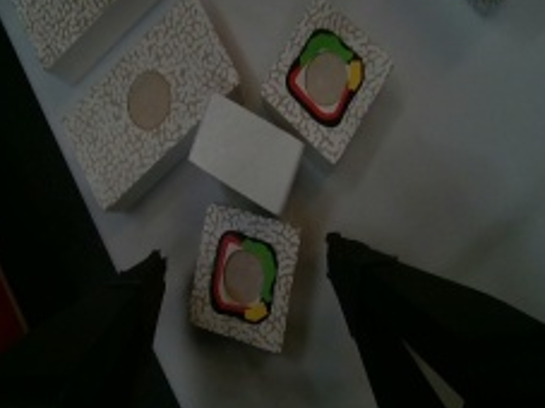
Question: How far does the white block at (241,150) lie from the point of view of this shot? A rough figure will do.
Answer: 0.14 m.

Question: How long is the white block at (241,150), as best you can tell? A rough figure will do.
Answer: 0.04 m.

